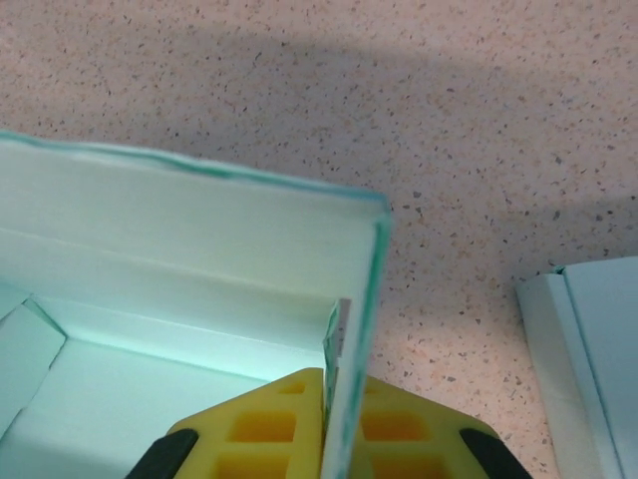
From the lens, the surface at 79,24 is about 11.1 inches away.
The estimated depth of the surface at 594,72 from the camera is 8.7 inches.
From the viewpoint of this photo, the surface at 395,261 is 8.1 inches away.
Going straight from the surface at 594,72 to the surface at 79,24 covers 13.5 inches.
